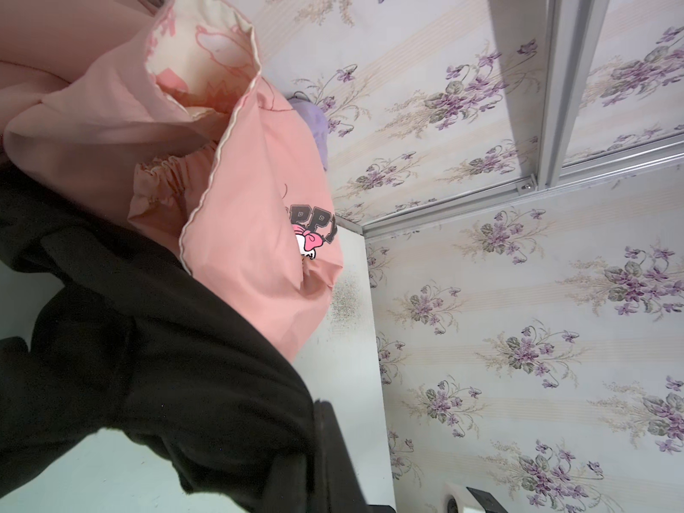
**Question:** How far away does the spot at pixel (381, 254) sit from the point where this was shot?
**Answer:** 80.7 cm

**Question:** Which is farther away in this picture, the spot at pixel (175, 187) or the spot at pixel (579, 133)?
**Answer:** the spot at pixel (579, 133)

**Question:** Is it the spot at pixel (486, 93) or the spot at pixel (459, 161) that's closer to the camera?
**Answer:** the spot at pixel (486, 93)

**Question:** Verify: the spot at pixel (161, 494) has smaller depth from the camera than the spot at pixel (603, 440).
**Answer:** yes

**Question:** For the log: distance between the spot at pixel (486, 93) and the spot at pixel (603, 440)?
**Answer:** 60.8 cm

